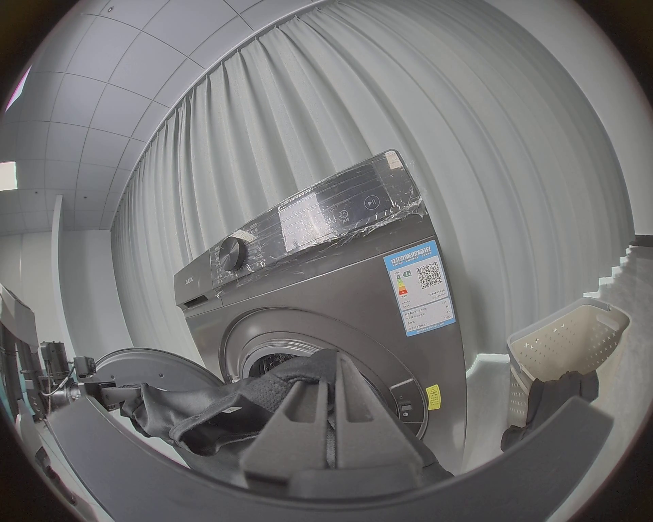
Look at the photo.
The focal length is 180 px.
Prompt: How far from the camera would you say the spot at (486, 302) is?
Response: 632 millimetres

Prompt: Quick one: depth of the spot at (205, 278)?
Response: 327 millimetres

Prompt: How much distance separates the camera from the spot at (219, 377)?
Response: 371 millimetres

Prompt: how far the spot at (238, 157) from the spot at (185, 295)
Response: 926 millimetres

Prompt: Who is nearer to the camera, the spot at (318, 227) or the spot at (285, 350)?
Response: the spot at (318, 227)

Prompt: The spot at (238, 157) is it farther from camera than the spot at (185, 295)?
Response: yes

Prompt: Q: distance between the spot at (285, 350) and the spot at (486, 302)?
Response: 879 millimetres

